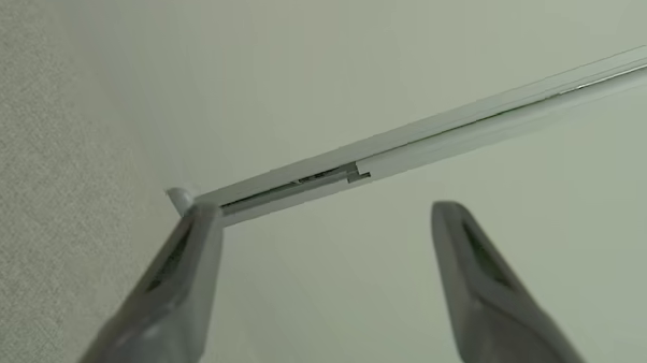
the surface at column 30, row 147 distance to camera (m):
0.267
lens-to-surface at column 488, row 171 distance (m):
0.766
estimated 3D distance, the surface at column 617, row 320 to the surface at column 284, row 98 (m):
0.711
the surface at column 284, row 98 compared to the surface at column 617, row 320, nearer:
surface at column 284, row 98
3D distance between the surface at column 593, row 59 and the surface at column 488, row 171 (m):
0.206
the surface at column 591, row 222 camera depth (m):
0.816
